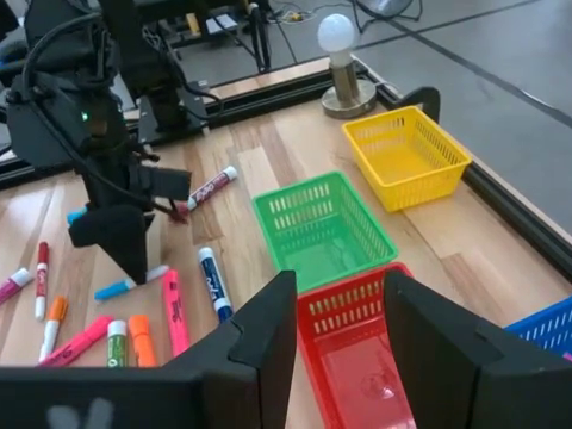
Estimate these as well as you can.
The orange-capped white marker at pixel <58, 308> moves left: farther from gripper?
Yes
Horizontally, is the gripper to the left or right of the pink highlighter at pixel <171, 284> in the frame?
Right
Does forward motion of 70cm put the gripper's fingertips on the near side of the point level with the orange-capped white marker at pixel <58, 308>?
No
